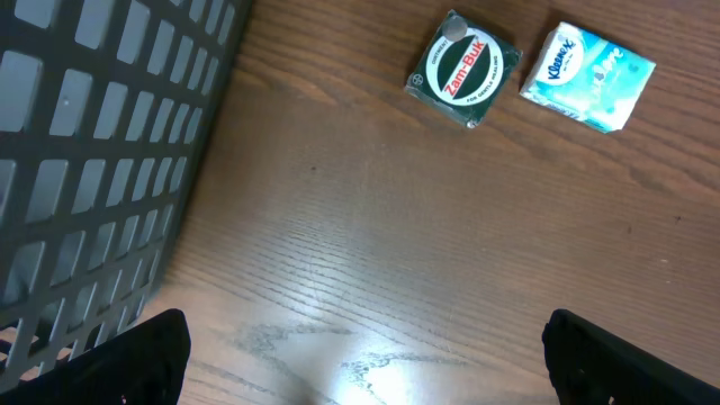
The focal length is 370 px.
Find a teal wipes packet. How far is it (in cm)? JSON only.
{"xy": [588, 78], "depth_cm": 25.8}
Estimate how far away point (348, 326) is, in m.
0.314
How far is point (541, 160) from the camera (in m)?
0.292
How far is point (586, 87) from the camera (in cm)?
25.9
